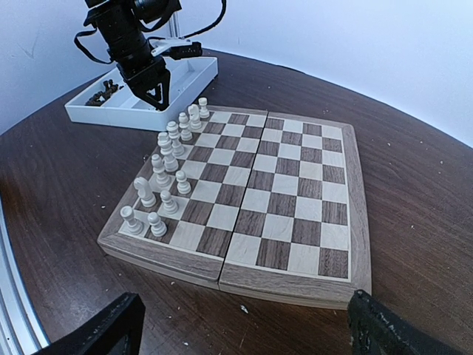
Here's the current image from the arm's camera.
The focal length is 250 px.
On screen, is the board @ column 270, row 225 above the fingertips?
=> yes
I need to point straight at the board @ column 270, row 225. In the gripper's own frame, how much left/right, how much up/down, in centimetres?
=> right: 2.8 cm; down: 6.1 cm
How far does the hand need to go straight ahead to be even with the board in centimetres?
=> 14.9 cm
